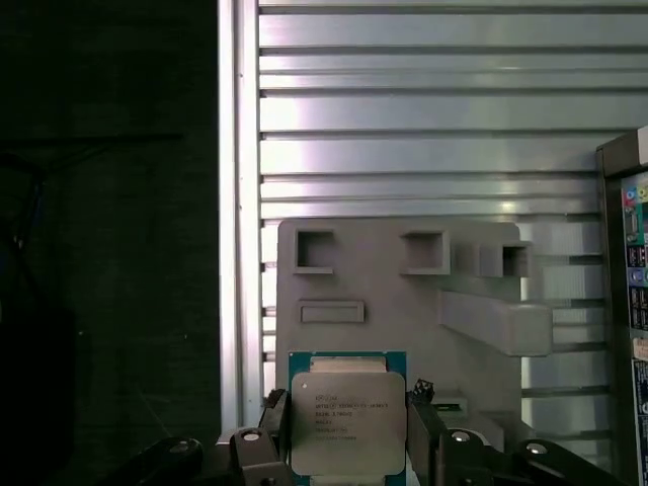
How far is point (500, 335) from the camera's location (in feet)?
0.729

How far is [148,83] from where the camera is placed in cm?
119.7

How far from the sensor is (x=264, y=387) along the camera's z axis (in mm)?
356

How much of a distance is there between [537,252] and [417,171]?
5.23 inches

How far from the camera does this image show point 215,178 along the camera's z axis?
119.3 cm

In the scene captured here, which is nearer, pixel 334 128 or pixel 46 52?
pixel 334 128

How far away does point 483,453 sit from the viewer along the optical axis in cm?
10.5

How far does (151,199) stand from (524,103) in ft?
3.526

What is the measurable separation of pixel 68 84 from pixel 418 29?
1.228m

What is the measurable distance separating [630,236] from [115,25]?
1411 mm

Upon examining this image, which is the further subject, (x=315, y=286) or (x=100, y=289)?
(x=100, y=289)

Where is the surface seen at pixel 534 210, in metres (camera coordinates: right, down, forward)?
(0.195, -0.036, 0.369)

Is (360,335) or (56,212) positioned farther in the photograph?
(56,212)

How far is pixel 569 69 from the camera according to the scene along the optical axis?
1.226ft

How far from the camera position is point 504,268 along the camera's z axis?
0.352 m

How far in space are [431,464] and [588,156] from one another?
0.367 m

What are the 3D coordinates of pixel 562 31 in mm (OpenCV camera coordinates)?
(226, -205, 375)

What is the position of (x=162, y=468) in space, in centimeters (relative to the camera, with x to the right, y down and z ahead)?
(-3.8, 5.2, 9.5)

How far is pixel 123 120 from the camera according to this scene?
119.5cm

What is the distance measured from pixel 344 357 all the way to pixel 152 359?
116.2 centimetres

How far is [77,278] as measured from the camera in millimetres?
1181
